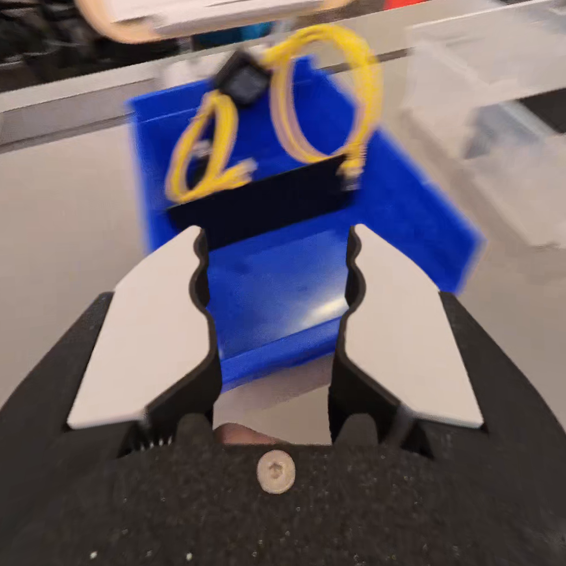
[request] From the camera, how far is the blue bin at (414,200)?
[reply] Roughly 0.252 m from the viewpoint.
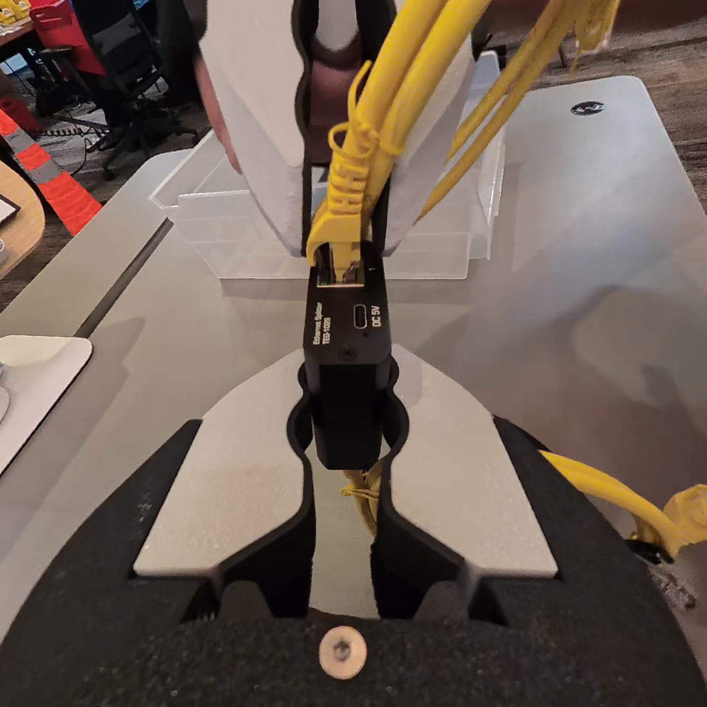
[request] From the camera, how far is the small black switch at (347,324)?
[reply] Roughly 0.098 m from the viewpoint.
